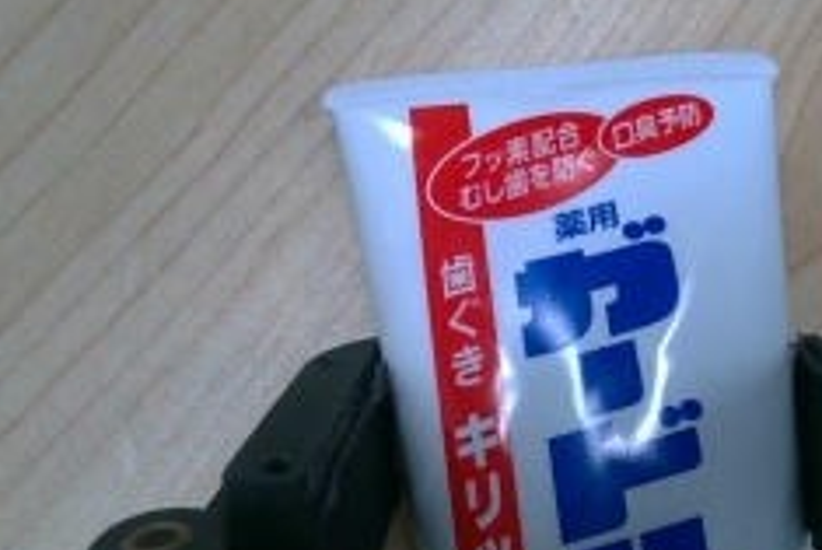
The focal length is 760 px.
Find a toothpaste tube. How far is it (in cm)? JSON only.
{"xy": [561, 187], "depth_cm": 9.3}
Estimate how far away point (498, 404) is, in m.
0.087
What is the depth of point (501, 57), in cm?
10.8
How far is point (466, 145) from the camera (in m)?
0.094
